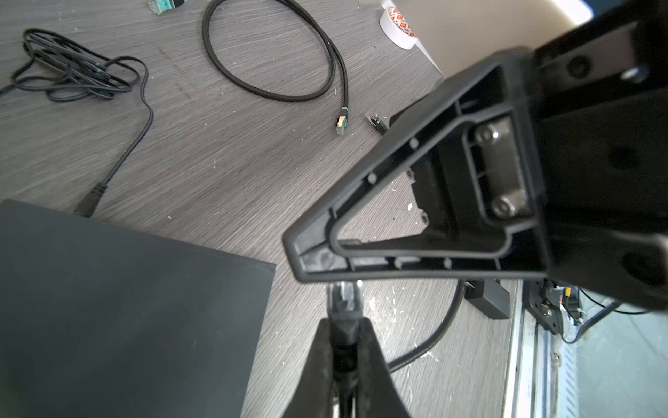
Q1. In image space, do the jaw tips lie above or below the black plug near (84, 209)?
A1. below

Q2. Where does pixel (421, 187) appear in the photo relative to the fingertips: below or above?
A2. above

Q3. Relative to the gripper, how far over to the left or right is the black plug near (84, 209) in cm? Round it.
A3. left 17

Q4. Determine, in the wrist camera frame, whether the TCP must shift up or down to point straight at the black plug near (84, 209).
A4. up

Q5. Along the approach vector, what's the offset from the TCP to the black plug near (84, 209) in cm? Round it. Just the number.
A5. 8

